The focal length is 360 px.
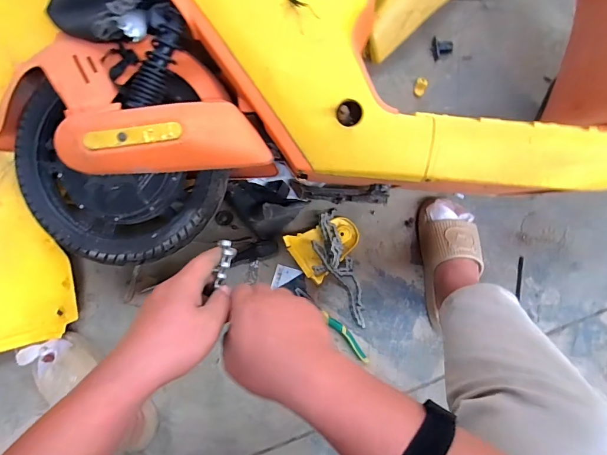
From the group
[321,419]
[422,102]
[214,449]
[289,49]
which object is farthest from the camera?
[422,102]

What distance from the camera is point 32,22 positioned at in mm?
672

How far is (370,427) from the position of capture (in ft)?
0.81

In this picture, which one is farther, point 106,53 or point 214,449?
point 214,449

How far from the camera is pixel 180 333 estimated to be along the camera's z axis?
0.30 metres

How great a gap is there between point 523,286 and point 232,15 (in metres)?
0.76

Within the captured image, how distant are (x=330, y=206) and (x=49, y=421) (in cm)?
61.6

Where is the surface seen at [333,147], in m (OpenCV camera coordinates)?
(0.048, -0.127, 0.572)

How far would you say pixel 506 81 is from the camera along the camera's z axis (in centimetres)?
86.3

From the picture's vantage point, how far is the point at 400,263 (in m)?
0.79

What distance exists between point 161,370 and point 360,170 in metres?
0.42

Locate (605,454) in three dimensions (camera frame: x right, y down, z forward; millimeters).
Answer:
(215, 162, 259)

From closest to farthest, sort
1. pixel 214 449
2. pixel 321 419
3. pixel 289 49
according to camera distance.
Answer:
pixel 321 419 < pixel 289 49 < pixel 214 449

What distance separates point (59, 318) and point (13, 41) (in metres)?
0.53

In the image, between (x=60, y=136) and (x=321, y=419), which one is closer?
(x=321, y=419)

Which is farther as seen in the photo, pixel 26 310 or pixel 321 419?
pixel 26 310

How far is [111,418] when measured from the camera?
26.2 cm

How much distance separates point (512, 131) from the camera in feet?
1.81

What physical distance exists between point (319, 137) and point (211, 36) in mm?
223

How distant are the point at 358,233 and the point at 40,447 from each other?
0.63 metres

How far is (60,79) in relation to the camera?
0.58 meters

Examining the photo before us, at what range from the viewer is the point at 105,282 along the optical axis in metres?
0.77

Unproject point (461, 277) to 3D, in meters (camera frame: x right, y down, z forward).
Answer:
(0.301, 0.096, 0.693)
